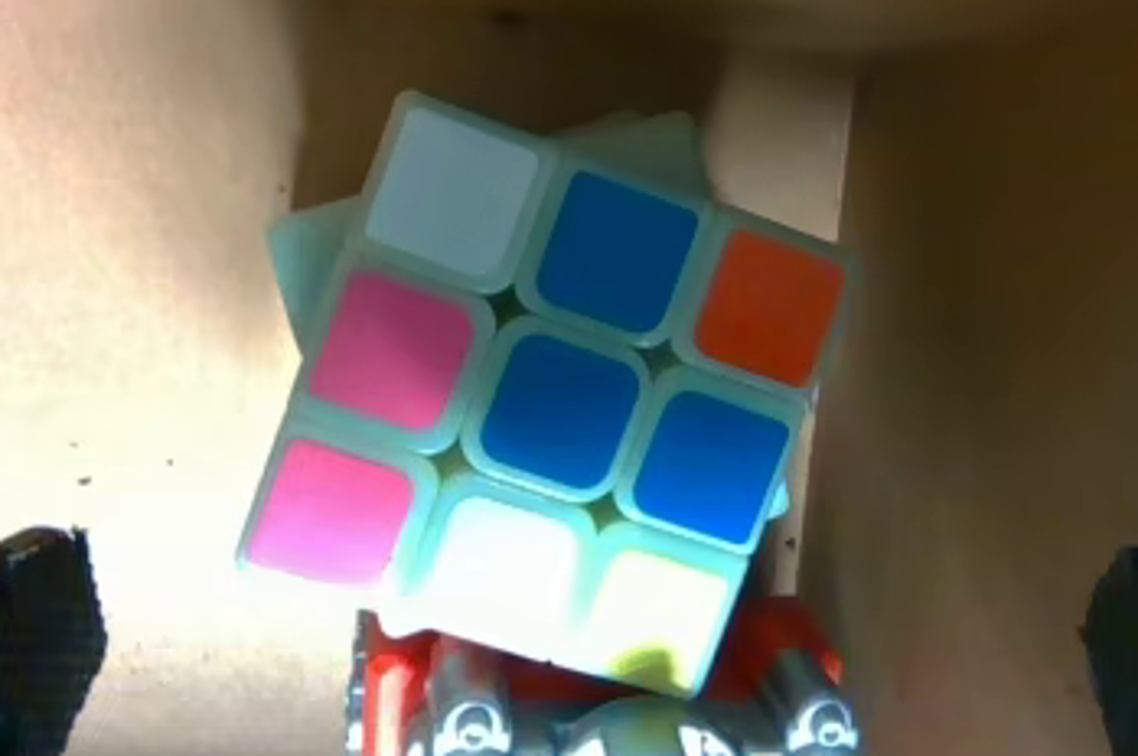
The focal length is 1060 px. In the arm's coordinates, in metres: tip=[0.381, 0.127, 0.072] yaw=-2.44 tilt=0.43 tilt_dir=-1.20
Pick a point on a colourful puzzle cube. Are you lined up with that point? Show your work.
Colourful puzzle cube: pixel (549, 389)
Going straight down, the gripper lands at: (548, 546)
Offset right in the picture ≈ 0.001 m
Offset up in the picture ≈ 0.018 m
Picture right, in the arm's axes = (cos(yaw), sin(yaw)) = (cos(-2.44), sin(-2.44)) = (-0.764, -0.645)
Picture up, in the arm's axes = (-sin(yaw), cos(yaw)) = (0.645, -0.764)
Move = offset right · picture right + offset up · picture up = 0.001 · (-0.764, -0.645) + 0.018 · (0.645, -0.764) = (0.011, -0.014) m
Target = tip + move = (0.381, 0.127) + (0.011, -0.014) = (0.392, 0.113) m
Length of the move = √(0.011² + (-0.014)²) = 0.018 m
Lined up (within 0.02 m)? 0.018 < 0.02, so yes
